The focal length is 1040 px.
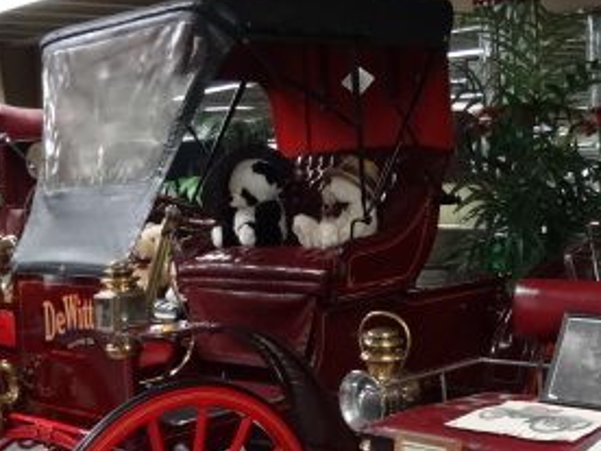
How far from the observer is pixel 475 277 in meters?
5.01

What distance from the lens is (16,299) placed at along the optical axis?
3.93 metres

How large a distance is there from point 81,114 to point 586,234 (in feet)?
8.20

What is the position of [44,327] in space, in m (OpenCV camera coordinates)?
(-0.93, 0.37, 3.84)

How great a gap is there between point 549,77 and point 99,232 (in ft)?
9.02

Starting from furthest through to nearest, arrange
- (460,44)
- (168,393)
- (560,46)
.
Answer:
(460,44)
(560,46)
(168,393)

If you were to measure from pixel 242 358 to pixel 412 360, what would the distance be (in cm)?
69

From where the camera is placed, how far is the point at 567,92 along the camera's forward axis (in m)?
5.23

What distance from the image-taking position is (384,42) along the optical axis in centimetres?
390

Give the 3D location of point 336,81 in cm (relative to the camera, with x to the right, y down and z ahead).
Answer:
(16, -65, 465)

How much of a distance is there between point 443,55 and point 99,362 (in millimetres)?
1893

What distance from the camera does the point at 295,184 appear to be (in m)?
4.80

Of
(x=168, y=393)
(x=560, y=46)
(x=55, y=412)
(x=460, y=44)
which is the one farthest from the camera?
(x=460, y=44)

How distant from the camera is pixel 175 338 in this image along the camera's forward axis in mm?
3397

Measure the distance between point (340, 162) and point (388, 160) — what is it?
0.51 m

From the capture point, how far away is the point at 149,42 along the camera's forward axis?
136 inches

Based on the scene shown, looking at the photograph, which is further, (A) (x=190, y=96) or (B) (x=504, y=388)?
(B) (x=504, y=388)

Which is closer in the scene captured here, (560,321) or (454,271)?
(560,321)

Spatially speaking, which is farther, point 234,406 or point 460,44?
point 460,44

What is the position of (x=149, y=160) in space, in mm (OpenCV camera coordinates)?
(-489, -213, 3376)

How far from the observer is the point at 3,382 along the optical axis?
382 cm

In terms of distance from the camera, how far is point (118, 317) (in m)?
3.17

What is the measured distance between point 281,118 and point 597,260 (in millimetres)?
1634
